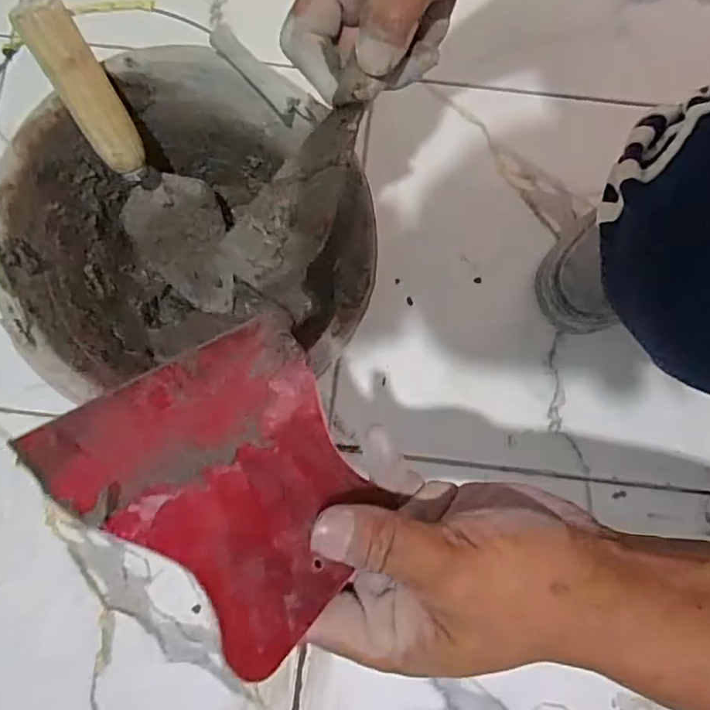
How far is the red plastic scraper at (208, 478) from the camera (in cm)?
23.5
